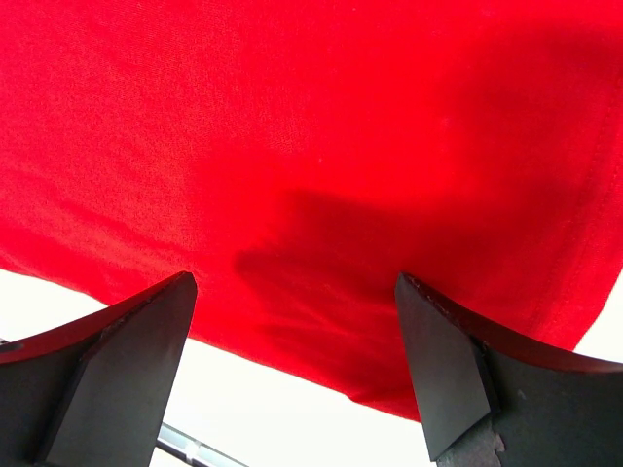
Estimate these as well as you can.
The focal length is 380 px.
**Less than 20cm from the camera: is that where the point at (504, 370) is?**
Yes

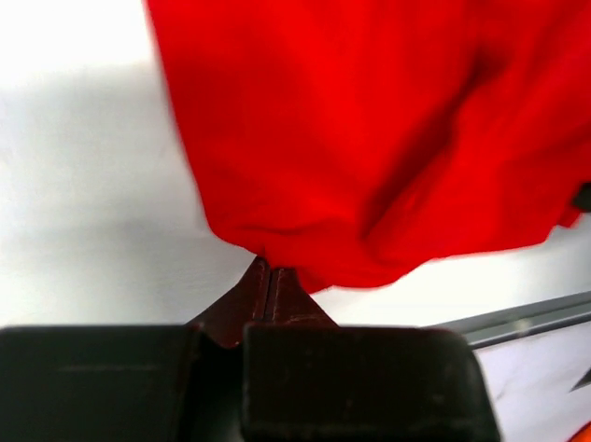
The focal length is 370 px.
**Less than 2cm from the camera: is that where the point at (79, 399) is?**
No

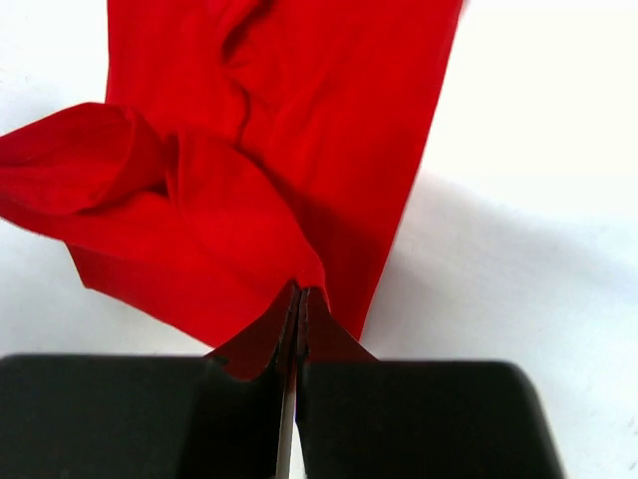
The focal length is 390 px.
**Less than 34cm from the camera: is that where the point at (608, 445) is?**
Yes

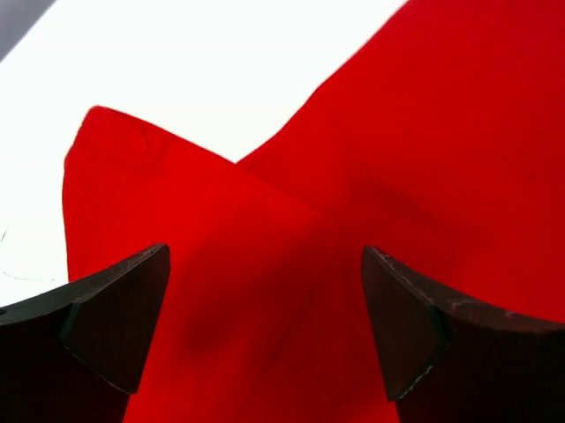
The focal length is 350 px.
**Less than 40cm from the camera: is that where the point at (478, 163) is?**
Yes

